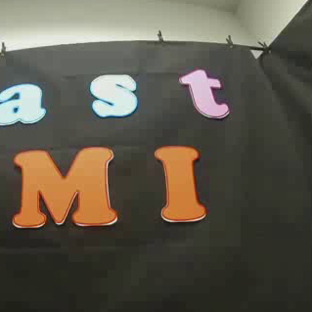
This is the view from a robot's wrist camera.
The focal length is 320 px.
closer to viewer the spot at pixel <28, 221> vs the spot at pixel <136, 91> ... the spot at pixel <28, 221>
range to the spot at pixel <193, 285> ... 103.2 cm
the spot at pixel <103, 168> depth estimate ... 118.9 cm
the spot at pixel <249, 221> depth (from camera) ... 118.5 cm
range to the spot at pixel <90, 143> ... 124.5 cm
